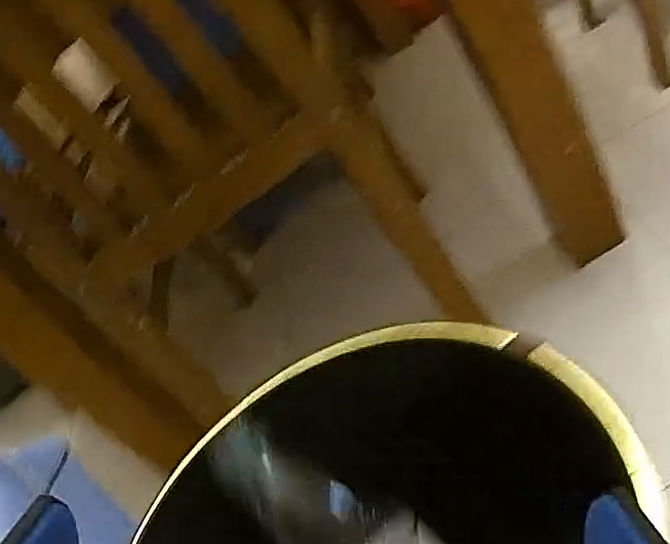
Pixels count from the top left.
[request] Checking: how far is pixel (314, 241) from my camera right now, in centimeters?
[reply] Around 131.3 cm
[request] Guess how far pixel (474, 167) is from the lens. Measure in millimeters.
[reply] Around 1188 mm
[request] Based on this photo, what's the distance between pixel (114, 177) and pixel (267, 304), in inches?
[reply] Around 25.0 in
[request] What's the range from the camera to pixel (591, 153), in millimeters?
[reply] Around 757 mm
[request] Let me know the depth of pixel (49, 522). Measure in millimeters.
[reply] Around 95 mm
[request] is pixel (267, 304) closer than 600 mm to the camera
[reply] No
